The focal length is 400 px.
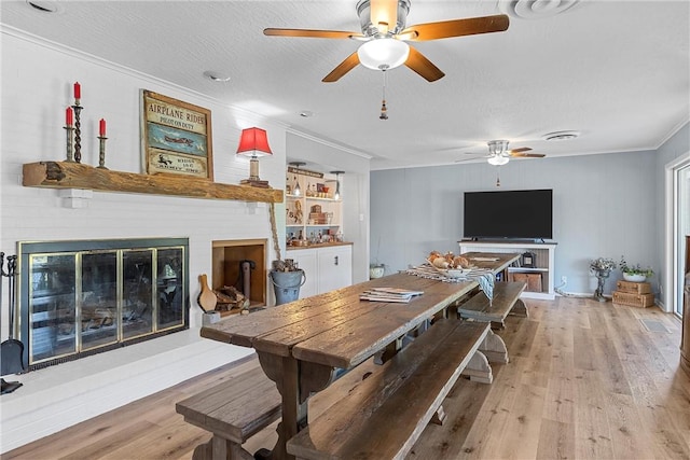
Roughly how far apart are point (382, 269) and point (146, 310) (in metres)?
5.12

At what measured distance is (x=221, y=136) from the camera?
12.3 feet

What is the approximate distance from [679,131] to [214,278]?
5.48 metres

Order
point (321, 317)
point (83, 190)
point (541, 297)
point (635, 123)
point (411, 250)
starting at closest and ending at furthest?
point (321, 317), point (83, 190), point (635, 123), point (541, 297), point (411, 250)

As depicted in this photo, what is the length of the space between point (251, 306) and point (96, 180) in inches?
78.3

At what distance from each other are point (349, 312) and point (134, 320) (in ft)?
6.84

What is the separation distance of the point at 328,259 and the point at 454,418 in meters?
3.61

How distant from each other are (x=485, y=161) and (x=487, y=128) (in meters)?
2.40

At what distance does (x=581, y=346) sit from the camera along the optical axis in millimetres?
3883

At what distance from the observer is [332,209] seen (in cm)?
684

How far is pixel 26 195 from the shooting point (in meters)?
2.45

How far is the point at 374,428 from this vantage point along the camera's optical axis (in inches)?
59.4

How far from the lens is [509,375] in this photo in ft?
10.4

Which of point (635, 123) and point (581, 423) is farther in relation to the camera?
point (635, 123)

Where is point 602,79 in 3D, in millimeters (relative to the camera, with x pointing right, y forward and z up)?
(1960, 3082, 1151)

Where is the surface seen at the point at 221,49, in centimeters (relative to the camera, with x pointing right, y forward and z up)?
(-79, 259, 116)

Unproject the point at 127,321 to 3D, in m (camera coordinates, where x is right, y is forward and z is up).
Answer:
(-1.63, 3.03, -0.69)

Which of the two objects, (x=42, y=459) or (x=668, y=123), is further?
(x=668, y=123)

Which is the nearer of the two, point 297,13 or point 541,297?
point 297,13

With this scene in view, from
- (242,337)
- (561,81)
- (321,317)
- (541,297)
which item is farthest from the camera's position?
(541,297)

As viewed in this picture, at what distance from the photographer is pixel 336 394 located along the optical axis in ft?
9.11

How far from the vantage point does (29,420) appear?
7.22 ft

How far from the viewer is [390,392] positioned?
1.81 metres
